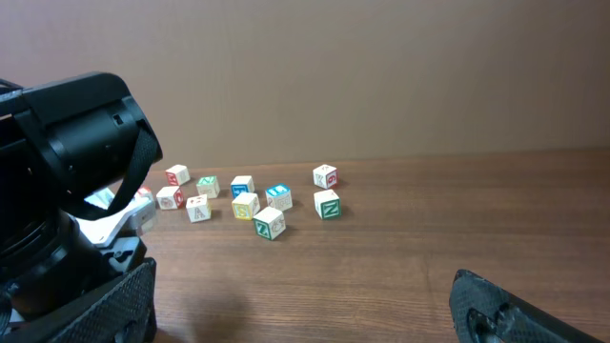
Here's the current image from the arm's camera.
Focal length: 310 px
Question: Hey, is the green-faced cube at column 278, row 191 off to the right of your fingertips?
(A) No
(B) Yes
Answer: A

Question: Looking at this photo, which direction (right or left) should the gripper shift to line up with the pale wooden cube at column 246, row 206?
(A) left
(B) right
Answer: A

